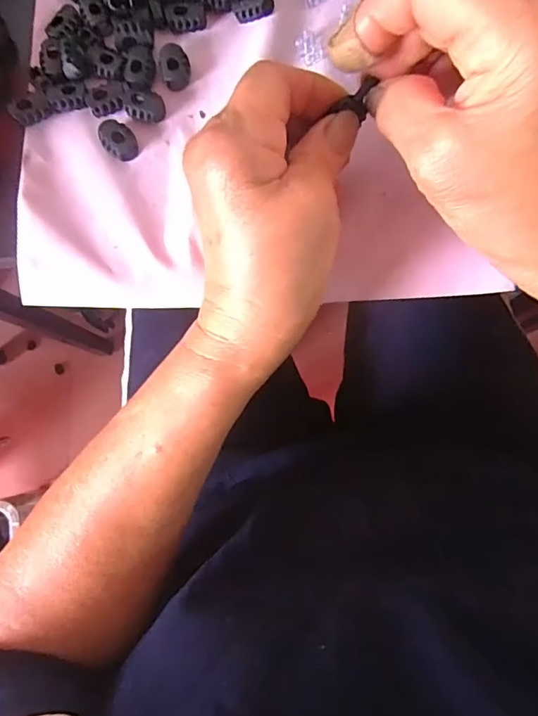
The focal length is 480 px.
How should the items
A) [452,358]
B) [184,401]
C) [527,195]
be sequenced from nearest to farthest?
[527,195], [184,401], [452,358]

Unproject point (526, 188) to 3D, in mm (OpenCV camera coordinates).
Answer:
(88, -58, 163)

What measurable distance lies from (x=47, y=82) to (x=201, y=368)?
0.620ft

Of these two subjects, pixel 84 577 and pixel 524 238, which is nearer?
pixel 524 238

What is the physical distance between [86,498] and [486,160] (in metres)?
0.218

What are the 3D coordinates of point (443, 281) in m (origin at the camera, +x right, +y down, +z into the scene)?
(0.091, -0.040, 0.252)

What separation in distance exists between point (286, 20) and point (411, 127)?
0.142 metres

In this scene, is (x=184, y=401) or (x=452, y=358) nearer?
(x=184, y=401)

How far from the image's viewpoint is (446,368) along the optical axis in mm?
431

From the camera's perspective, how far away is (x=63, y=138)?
268 mm

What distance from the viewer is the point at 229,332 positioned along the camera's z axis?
206 mm

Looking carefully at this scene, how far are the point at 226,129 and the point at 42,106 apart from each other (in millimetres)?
144

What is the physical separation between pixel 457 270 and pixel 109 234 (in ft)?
0.607

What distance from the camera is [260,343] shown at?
205 mm

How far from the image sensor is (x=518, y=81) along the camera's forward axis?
0.145 metres

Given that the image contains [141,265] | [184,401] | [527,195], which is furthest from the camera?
[141,265]

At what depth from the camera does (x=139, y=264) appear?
257 millimetres

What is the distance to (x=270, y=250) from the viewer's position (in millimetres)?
188

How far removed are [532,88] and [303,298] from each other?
0.102m

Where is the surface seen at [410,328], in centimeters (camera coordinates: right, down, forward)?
(13.5, -2.9, 45.8)

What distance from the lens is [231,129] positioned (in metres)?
0.181

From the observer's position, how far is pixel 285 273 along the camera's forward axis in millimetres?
191

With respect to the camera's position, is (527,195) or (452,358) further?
(452,358)
